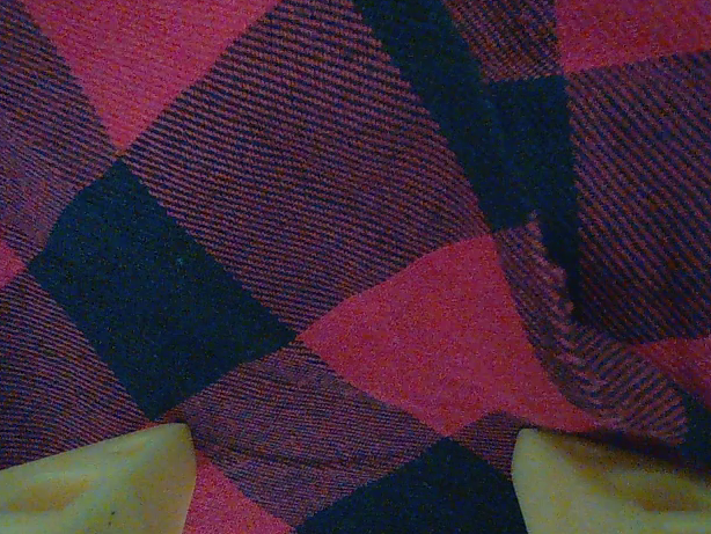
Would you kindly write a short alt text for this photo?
A close-up view of rumpled red and black checked fabric, with two pale yellow gripper fingertips at the bottom.
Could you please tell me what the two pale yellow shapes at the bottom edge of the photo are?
They appear to be the fingers of the gripper.
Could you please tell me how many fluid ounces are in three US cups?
There are 24 US fluid ounces in three US cups.
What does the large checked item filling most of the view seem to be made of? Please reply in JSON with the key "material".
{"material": "woven fabric"}
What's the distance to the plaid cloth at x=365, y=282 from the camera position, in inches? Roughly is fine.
3
